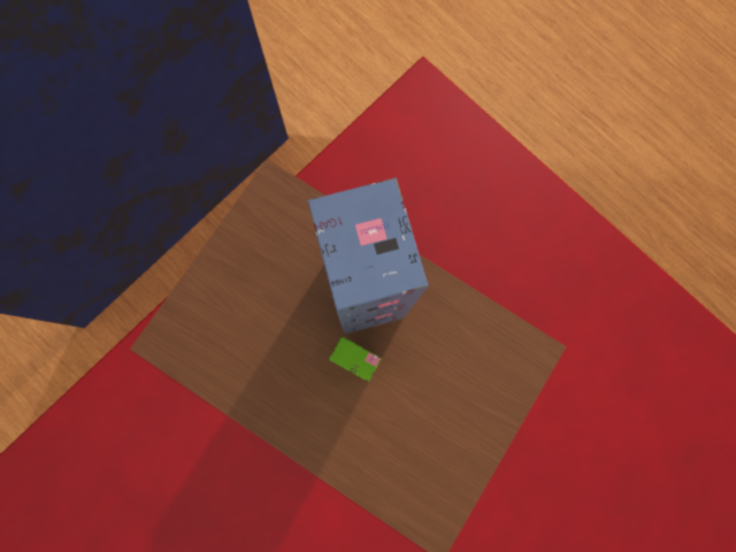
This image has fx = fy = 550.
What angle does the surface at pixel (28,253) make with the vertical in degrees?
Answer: 0 degrees
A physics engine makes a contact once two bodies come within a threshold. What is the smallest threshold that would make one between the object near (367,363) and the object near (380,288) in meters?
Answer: 0.007 m
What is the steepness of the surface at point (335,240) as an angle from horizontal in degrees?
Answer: 0 degrees
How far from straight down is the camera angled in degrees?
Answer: 10 degrees
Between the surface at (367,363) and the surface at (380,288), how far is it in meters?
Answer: 0.114 m
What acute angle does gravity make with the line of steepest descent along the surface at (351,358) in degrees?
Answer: 90 degrees
